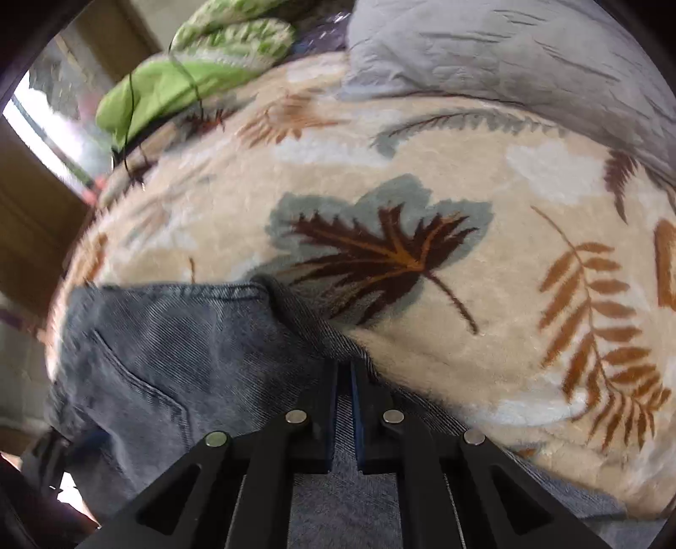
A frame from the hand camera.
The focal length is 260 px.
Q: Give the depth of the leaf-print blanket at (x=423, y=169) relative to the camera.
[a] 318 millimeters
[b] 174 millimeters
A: b
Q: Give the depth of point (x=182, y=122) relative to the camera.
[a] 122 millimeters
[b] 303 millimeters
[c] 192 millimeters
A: b
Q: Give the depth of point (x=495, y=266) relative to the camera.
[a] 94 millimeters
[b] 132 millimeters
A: b
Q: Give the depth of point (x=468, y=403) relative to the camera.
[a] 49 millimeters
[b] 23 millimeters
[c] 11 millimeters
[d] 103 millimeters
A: d
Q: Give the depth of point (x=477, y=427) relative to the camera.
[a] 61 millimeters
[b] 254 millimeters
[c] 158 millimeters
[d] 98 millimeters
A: d
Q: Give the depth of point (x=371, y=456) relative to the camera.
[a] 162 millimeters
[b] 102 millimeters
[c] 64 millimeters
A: c
